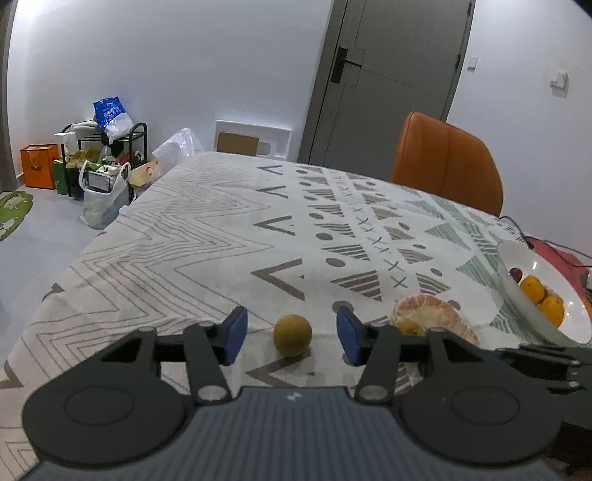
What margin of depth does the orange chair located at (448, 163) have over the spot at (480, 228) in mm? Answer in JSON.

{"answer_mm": 319}

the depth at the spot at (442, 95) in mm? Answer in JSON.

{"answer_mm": 1380}

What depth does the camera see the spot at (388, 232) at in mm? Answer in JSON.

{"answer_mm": 325}

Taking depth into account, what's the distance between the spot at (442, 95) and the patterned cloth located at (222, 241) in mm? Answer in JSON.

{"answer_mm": 1802}

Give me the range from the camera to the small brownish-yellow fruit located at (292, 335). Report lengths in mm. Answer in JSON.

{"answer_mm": 159}

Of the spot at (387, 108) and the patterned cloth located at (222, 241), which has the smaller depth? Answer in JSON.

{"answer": "patterned cloth located at (222, 241)"}

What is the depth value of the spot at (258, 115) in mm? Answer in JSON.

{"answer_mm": 1483}

